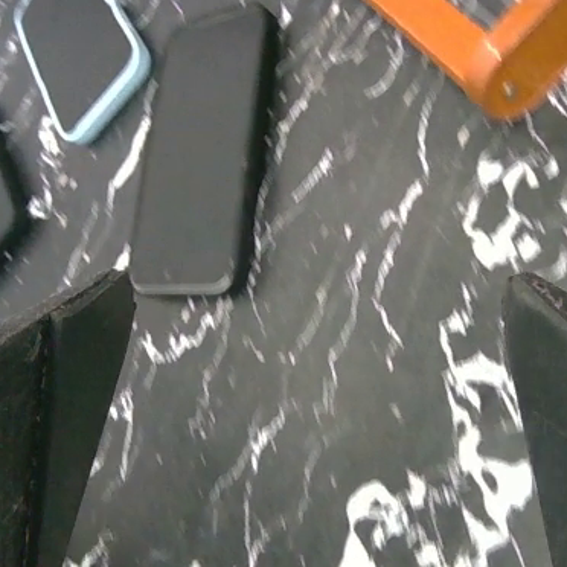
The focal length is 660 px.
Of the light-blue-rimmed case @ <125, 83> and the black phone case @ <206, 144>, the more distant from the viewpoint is the light-blue-rimmed case.
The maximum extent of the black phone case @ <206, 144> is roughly 14.8 cm.
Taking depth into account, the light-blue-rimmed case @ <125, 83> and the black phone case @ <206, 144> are 8.8 cm apart.
